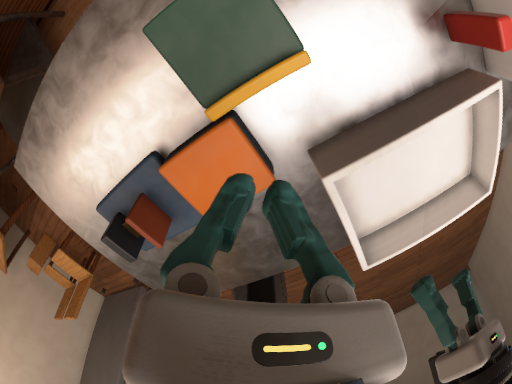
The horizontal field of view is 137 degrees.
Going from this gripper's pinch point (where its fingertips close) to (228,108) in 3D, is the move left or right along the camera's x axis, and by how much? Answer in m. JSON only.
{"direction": "left", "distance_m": 0.036}

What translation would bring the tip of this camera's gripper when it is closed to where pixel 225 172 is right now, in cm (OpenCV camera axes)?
(-4.9, -3.0, 20.5)

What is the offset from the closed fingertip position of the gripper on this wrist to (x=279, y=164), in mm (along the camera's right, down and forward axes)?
(42, -51, 272)

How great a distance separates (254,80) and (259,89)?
13 millimetres

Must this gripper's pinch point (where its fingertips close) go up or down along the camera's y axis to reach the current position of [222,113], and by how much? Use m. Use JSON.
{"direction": "up", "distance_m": 0.099}

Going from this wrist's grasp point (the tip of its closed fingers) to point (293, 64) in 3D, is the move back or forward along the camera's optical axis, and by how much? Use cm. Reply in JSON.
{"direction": "forward", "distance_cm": 9.6}

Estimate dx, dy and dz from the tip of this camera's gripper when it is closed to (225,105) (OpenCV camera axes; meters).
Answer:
(-0.039, -0.107, 0.126)

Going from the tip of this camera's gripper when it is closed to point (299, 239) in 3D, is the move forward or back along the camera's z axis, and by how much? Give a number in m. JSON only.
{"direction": "back", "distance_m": 0.034}

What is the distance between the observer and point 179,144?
36.4 centimetres

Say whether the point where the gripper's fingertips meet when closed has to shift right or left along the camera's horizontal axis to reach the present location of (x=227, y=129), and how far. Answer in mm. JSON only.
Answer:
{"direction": "left", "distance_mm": 41}

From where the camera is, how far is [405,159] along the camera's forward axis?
37.4 cm

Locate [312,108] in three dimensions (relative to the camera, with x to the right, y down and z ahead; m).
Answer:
(0.094, -0.139, 0.331)

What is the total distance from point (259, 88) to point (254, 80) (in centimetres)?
1.2

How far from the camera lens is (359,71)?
0.288 metres

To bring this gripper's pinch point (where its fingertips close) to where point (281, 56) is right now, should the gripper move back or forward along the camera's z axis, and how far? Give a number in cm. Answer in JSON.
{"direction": "forward", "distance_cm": 11.4}

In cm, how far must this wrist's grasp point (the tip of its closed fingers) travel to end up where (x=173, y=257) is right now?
6.6

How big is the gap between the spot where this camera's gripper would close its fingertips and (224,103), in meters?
0.170

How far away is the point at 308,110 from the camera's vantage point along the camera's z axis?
13.11 inches

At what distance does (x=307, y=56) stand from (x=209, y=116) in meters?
0.143

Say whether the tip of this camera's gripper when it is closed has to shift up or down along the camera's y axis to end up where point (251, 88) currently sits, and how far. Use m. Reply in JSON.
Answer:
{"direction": "up", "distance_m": 0.124}
